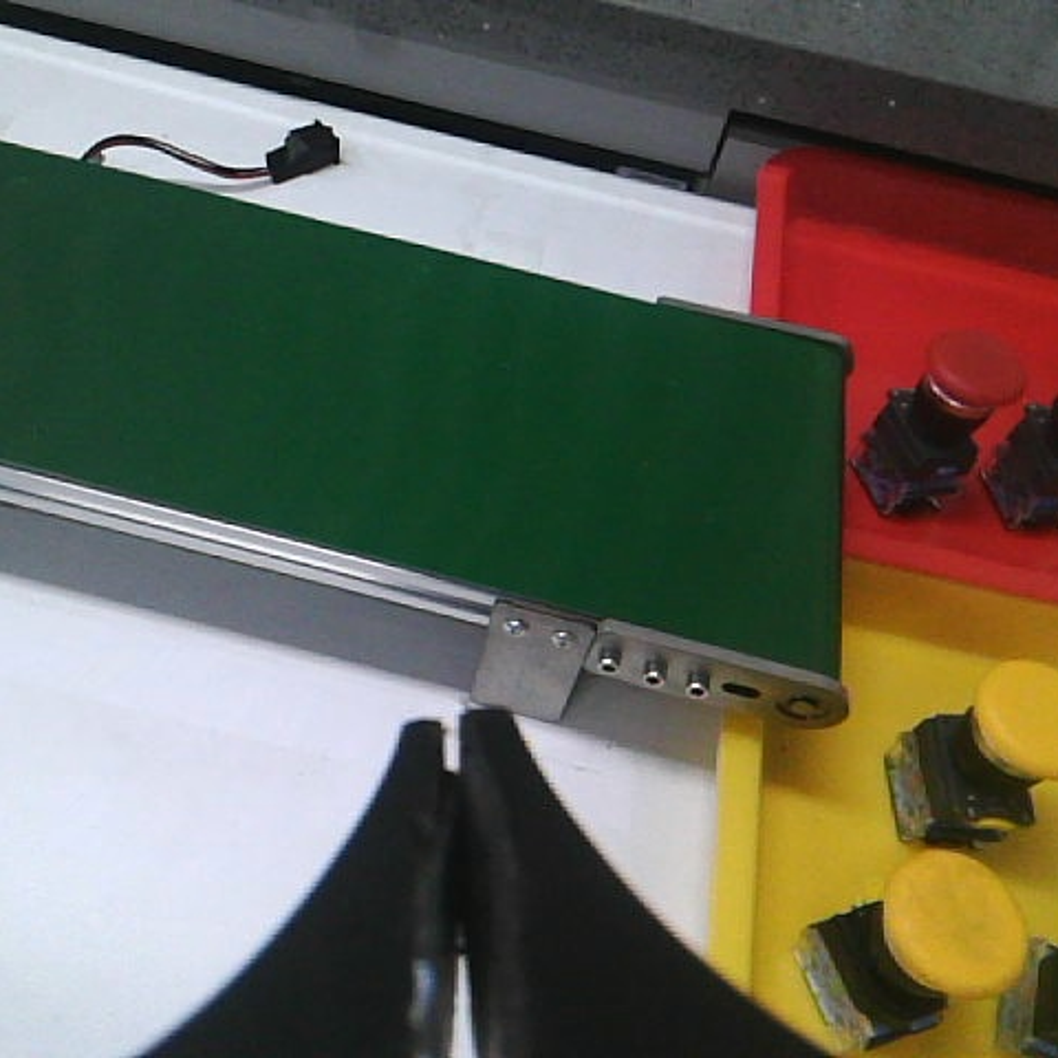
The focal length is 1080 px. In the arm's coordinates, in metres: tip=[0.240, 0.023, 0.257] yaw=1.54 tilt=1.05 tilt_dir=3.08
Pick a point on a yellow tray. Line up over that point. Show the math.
Yellow tray: at (810, 849)
Spot straight below the gripper: below the picture
Error right in the picture ~ 0.129 m
Error up in the picture ~ 0.094 m
Picture right, in the arm's axes = (cos(yaw), sin(yaw)) = (cos(1.54), sin(1.54)) = (0.031, 1.000)
Picture up, in the arm's axes = (-sin(yaw), cos(yaw)) = (-1.000, 0.031)
Move = error right * picture right + error up * picture up = 0.129 * (0.031, 1.000) + 0.094 * (-1.000, 0.031) = (-0.090, 0.132) m
New position = tip + move = (0.240, 0.023) + (-0.090, 0.132) = (0.150, 0.155) m
Distance to move = sqrt((-0.090)**2 + 0.132**2) = 0.160 m
Already lined up (within 0.02 m)? 0.160 >= 0.02, so no
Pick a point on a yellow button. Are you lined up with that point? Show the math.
Yellow button: at (955, 931)
Spot straight below the gripper: below the picture
Error right in the picture ~ 0.138 m
Error up in the picture ~ 0.044 m
Picture right, in the arm's axes = (cos(yaw), sin(yaw)) = (cos(1.54), sin(1.54)) = (0.031, 1.000)
Picture up, in the arm's axes = (-sin(yaw), cos(yaw)) = (-1.000, 0.031)
Move = error right * picture right + error up * picture up = 0.138 * (0.031, 1.000) + 0.044 * (-1.000, 0.031) = (-0.040, 0.139) m
New position = tip + move = (0.240, 0.023) + (-0.040, 0.139) = (0.200, 0.162) m
Distance to move = sqrt((-0.040)**2 + 0.139**2) = 0.145 m
Lined up (within 0.02 m)? 0.145 >= 0.02, so no
